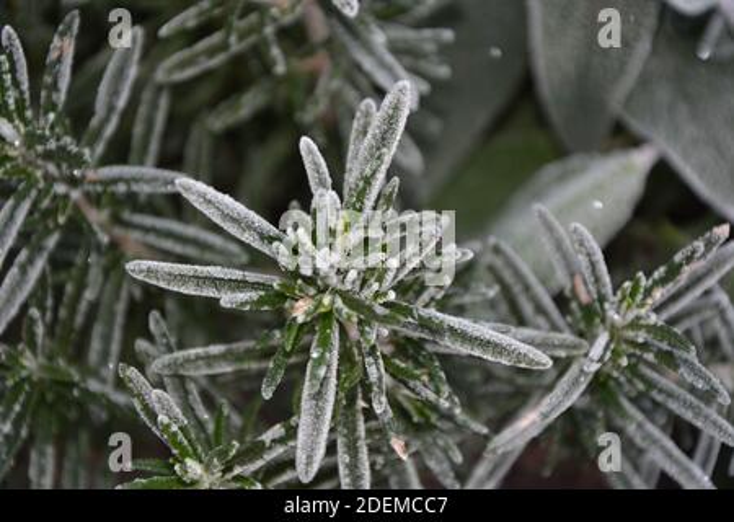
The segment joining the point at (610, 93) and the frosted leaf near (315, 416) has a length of 106mm.
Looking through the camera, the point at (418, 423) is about 283mm away.
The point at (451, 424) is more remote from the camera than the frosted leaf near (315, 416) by 39mm.
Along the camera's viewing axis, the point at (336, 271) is 251mm out.
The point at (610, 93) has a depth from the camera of 322mm.
